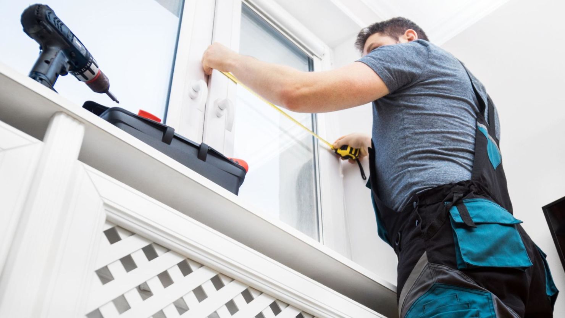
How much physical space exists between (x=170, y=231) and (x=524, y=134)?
135 cm

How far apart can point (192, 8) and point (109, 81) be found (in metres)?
0.51

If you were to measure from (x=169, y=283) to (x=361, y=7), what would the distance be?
5.74 ft

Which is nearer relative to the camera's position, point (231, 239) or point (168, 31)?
point (231, 239)

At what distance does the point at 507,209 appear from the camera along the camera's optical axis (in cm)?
110

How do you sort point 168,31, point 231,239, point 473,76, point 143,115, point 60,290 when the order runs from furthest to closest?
1. point 168,31
2. point 473,76
3. point 143,115
4. point 231,239
5. point 60,290

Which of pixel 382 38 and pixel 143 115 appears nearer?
pixel 143 115

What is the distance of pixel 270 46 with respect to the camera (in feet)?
6.51

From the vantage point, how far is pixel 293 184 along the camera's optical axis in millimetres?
1691

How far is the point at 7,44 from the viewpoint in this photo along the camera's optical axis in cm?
107

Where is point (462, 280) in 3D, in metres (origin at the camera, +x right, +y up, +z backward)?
(0.33, -0.23, -0.84)

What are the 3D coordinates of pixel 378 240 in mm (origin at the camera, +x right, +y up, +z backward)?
(346, -293, -1630)

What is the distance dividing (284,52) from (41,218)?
63.6 inches

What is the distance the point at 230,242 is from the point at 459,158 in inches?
22.0

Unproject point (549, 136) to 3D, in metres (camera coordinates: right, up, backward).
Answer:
(0.90, 0.08, -1.53)

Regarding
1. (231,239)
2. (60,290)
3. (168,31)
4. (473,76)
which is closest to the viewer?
(60,290)

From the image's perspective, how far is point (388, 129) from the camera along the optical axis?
3.73 feet

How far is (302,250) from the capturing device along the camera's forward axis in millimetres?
1025

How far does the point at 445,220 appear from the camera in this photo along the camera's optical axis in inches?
36.3

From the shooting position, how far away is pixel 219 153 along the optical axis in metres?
1.04

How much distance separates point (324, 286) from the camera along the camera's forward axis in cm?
100

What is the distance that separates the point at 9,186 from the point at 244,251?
42 centimetres
